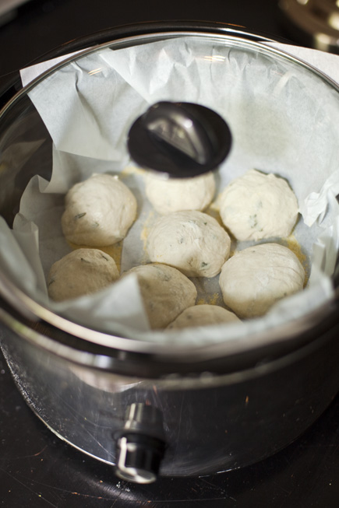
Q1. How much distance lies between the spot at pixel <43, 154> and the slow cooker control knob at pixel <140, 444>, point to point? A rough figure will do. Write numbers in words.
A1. Twenty-four centimetres

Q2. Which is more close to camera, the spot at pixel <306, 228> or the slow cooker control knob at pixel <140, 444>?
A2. The slow cooker control knob at pixel <140, 444>

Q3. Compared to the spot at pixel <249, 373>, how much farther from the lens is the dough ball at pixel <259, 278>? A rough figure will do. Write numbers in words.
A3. Eleven centimetres

